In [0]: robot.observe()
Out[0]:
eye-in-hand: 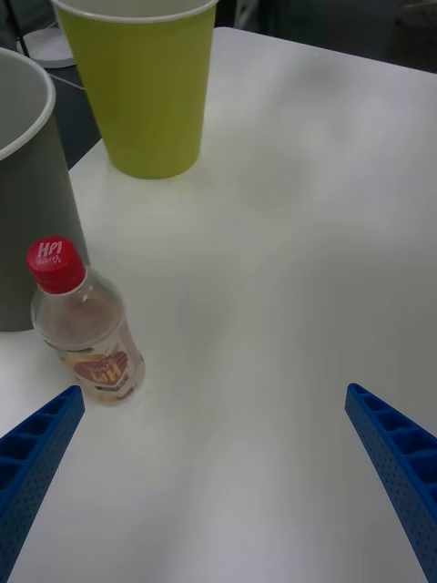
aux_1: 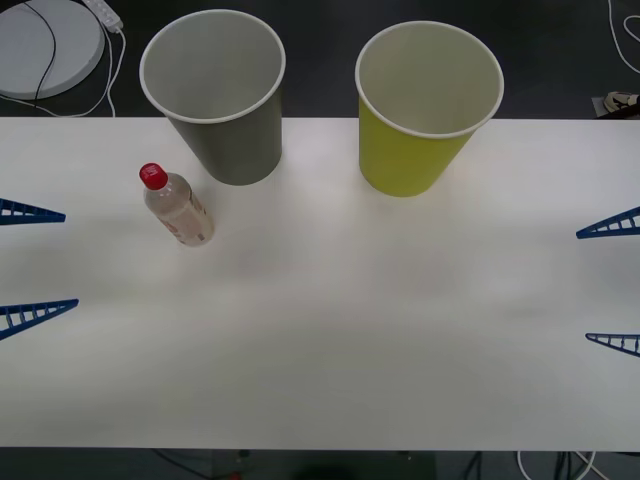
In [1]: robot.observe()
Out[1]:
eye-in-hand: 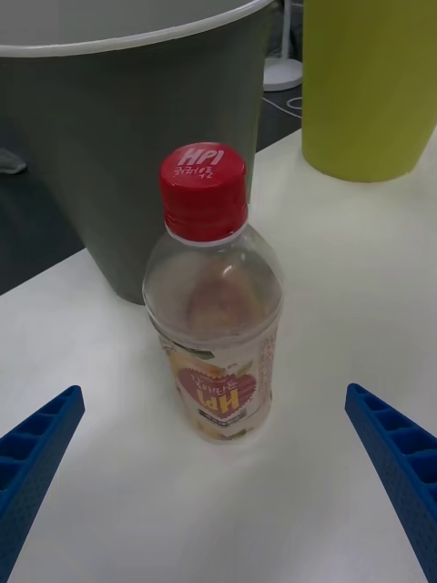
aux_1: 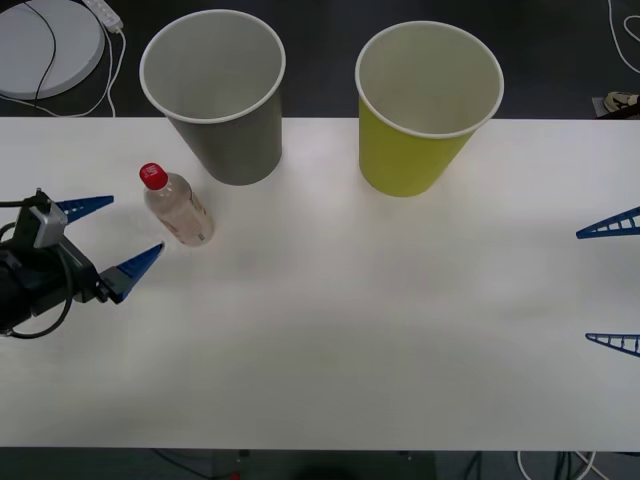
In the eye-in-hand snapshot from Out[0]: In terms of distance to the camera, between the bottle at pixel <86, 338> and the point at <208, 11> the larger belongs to the point at <208, 11>.
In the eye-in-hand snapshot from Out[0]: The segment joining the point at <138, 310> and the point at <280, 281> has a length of 18.8 cm.
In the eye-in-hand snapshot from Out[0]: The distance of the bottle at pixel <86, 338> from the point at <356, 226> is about 43.6 cm.
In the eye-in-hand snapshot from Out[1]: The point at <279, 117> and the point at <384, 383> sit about 226.5 cm from each other.
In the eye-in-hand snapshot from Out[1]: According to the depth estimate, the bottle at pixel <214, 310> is 14.7 cm from the camera.
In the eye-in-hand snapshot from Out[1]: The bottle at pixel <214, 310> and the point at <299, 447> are 16.6 cm apart.
